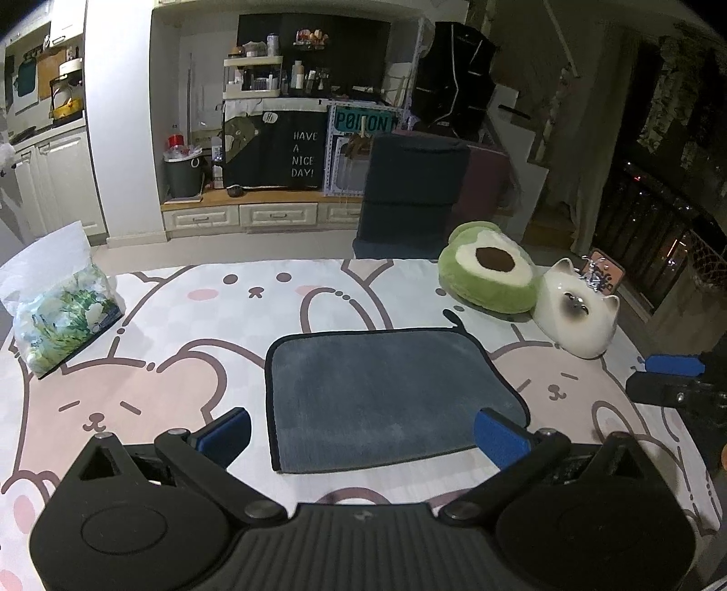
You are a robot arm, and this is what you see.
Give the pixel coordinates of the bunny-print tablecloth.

(159, 387)

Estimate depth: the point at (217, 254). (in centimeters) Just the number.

181.2

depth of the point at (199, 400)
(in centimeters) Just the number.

35.6

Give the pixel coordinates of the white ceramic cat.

(577, 309)

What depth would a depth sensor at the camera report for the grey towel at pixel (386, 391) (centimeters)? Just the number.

39.2

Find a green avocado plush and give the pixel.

(493, 268)

